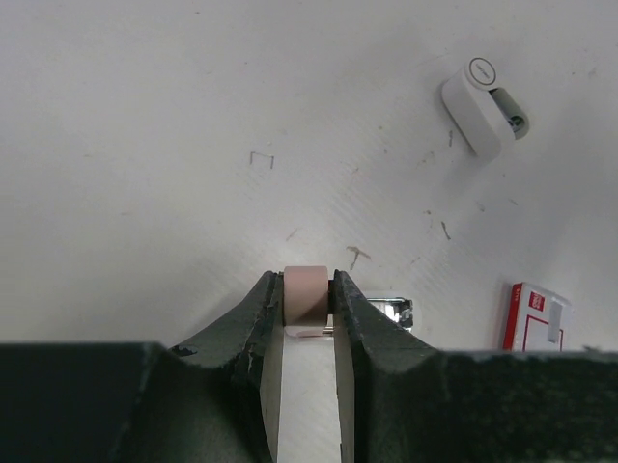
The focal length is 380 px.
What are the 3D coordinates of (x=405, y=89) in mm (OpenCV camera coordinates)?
(66, -101, 260)

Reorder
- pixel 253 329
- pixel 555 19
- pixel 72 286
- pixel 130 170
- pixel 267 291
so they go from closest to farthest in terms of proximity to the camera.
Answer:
pixel 253 329, pixel 267 291, pixel 72 286, pixel 130 170, pixel 555 19

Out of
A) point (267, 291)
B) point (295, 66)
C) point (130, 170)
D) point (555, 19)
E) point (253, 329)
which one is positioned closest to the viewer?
point (253, 329)

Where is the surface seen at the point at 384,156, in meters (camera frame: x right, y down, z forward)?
(0.048, -0.050, 0.240)

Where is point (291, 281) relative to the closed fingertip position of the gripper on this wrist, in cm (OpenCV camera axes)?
(-0.6, -0.2, -1.8)

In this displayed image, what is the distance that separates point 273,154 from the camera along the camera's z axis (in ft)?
0.712

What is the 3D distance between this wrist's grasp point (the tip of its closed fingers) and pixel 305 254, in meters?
0.059

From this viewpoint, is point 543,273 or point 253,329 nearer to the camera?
point 253,329

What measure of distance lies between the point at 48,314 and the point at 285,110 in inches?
6.35

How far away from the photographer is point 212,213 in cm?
19.8

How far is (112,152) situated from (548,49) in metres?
0.353

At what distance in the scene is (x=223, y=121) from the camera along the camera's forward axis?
0.213 m

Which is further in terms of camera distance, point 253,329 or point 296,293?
point 296,293

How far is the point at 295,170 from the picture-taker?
21.9 cm

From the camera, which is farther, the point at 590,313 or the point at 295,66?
the point at 590,313

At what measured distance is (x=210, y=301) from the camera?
0.186m

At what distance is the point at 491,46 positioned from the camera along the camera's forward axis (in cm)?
30.0

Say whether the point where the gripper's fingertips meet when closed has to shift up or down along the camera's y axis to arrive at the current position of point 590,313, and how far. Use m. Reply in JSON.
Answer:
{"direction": "down", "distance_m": 0.036}

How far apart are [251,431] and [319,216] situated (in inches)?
6.12

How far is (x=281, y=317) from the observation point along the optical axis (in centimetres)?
11.6

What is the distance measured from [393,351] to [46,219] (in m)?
0.173

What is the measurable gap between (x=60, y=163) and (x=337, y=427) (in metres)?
0.189

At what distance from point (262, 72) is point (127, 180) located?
0.337ft

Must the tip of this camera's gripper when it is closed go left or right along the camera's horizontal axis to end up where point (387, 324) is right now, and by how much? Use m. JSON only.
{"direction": "right", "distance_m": 0.019}

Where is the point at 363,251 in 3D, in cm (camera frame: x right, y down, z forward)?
(3.1, 0.9, 21.9)

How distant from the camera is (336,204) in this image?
22.1 centimetres

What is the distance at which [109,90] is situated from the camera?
19.8cm
